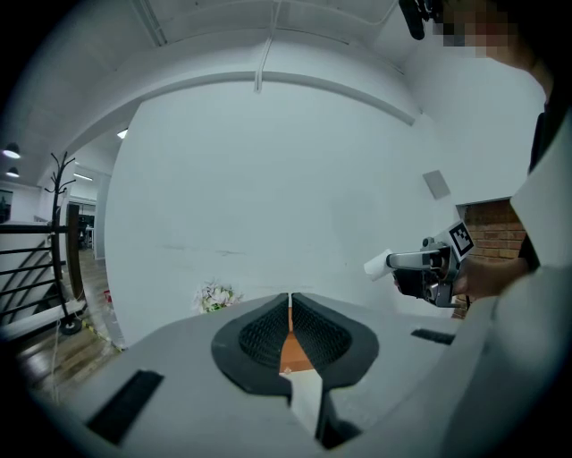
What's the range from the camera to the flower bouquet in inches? Approximately 16.9 inches.
